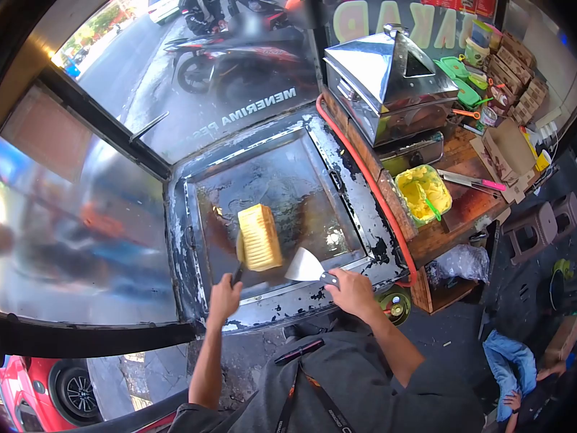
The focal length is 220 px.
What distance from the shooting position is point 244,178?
2.540 ft

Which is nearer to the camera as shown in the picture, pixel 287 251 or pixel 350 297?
pixel 350 297

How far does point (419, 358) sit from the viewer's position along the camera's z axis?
0.302 metres

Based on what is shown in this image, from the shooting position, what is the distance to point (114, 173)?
2.407 ft

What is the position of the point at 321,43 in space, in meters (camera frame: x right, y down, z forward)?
(0.116, -0.547, 0.545)

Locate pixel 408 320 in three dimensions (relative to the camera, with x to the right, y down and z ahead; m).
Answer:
(0.787, 0.676, 1.175)

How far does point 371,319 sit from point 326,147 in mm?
567

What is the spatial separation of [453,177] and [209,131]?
88.9 cm

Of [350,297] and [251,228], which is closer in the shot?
[350,297]

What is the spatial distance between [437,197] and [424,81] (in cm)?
30.8

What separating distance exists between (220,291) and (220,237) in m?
0.289

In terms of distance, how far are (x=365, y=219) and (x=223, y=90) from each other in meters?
1.967

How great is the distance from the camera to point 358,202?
64.4cm

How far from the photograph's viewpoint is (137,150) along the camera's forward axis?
2.121ft

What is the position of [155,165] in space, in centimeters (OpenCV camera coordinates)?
(-53.0, -20.2, 75.6)

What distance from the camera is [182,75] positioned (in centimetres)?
210.1

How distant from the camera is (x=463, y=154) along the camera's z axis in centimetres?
60.9

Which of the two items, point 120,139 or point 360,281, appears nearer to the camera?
point 360,281

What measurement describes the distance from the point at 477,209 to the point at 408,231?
32.3cm

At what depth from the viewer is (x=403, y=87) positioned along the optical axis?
0.398 meters

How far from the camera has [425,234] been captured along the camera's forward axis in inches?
21.86
